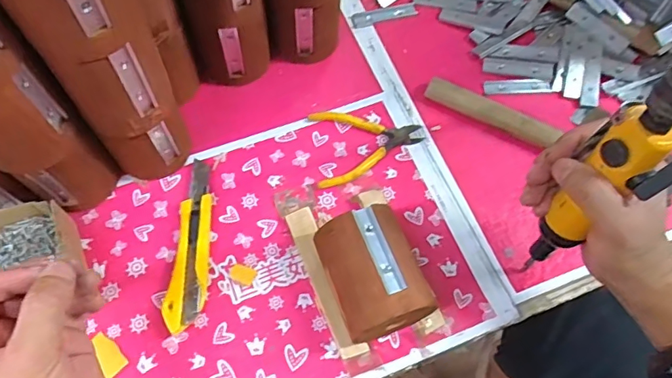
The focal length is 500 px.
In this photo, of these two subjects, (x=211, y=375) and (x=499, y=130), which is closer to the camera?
(x=211, y=375)

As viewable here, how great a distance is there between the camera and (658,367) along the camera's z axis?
0.34m

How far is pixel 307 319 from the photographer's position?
470 millimetres

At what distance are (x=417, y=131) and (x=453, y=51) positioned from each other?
0.408 feet

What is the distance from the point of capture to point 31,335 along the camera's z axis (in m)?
0.27

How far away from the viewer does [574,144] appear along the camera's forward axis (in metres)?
0.37

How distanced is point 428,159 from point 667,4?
358 mm

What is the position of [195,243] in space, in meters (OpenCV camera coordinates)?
(-0.136, 0.053, 0.485)

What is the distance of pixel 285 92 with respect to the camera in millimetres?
585

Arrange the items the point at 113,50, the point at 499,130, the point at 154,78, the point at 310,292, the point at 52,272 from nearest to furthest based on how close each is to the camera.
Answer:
the point at 52,272 < the point at 113,50 < the point at 154,78 < the point at 310,292 < the point at 499,130

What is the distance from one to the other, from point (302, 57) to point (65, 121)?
0.884 ft

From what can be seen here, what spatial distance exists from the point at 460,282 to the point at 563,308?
133 millimetres

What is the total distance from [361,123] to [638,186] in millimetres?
287

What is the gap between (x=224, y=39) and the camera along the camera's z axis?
506 mm

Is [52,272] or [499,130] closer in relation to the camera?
[52,272]

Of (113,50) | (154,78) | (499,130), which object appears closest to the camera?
(113,50)

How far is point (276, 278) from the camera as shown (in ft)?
1.59

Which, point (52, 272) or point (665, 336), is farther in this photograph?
point (665, 336)

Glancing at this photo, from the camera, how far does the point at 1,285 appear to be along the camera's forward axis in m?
0.30

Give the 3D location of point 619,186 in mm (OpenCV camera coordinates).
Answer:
(190, -2, 336)

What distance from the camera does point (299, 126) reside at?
1.833ft

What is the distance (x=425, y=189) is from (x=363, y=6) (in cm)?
25.8

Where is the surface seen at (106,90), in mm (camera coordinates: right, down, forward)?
(-175, -75, 381)
